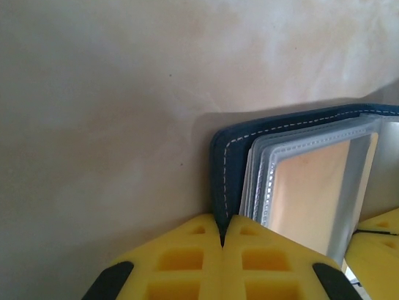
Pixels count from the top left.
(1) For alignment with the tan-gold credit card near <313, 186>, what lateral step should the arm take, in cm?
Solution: Right by 3.3 centimetres
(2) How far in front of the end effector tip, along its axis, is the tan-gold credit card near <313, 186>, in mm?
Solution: 15 millimetres
